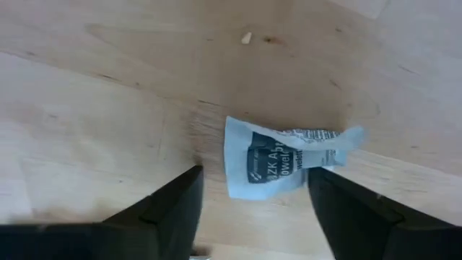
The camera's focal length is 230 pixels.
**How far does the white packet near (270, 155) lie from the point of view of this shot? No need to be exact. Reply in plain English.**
0.09 m, roughly.

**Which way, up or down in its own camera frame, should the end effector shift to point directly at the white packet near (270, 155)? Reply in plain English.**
Head up to aim at the white packet near (270, 155).

